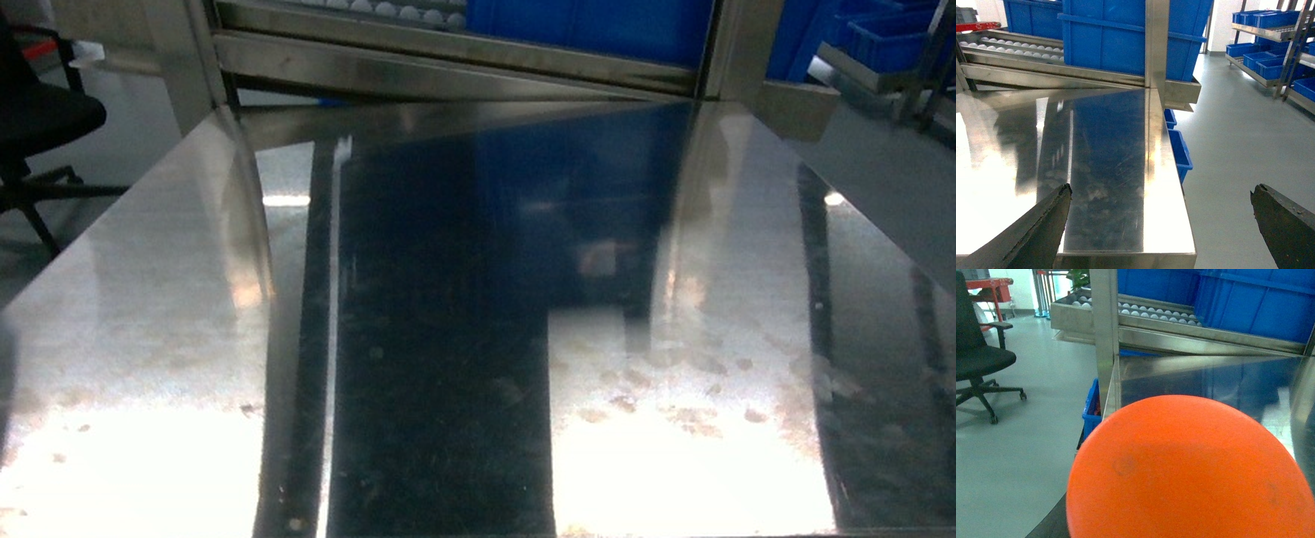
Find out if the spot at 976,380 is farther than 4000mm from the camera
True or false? false
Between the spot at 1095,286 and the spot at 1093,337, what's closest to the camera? the spot at 1095,286
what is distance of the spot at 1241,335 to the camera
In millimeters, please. 739mm
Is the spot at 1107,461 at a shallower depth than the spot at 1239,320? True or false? true
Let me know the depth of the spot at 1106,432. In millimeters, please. 72mm
